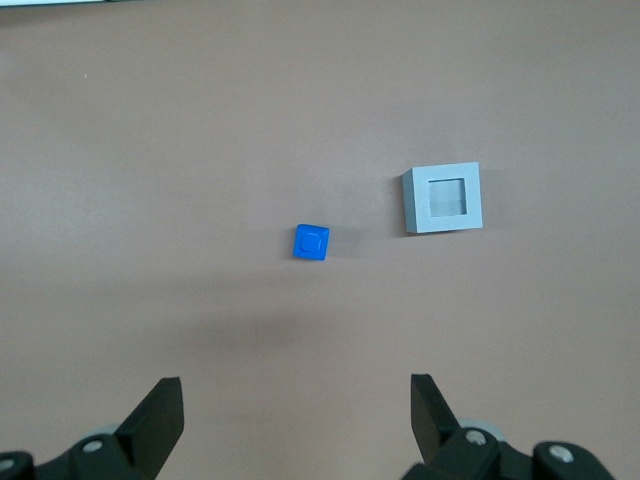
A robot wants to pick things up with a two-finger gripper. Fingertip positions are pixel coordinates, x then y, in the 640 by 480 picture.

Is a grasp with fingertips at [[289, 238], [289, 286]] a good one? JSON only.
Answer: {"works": false, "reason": "slips"}

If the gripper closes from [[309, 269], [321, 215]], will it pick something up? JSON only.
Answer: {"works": true}

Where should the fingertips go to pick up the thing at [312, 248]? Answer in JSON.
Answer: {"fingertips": [[289, 237], [334, 245]]}

